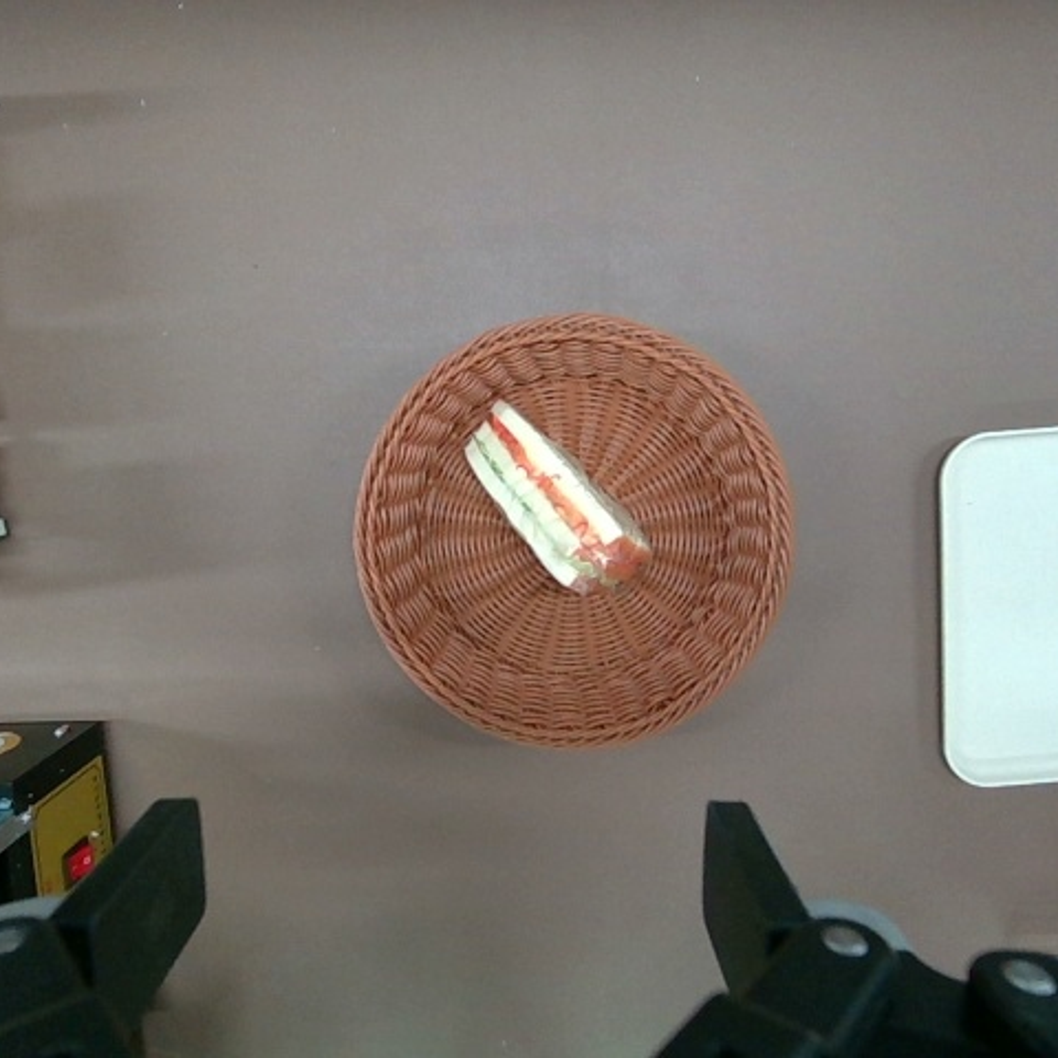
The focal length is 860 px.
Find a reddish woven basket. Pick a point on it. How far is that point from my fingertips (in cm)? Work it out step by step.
Where the fingertips would meet: pixel (460, 814), depth ≈ 16.3 cm
Reddish woven basket: pixel (541, 662), depth ≈ 62.5 cm
Forward = object depth - fingertip depth = 62.5 - 16.3 = 46.2 cm
Right of the fingertips ≈ 2.5 cm
Down from the fingertips ≈ 3.6 cm
Straight-line distance = sqrt(forward^2 + right^2 + down^2) = sqrt(46.2^2 + 2.5^2 + 3.6^2) = 46.4 cm
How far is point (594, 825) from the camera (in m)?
0.657
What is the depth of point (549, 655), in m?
0.625
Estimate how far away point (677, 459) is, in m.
0.601
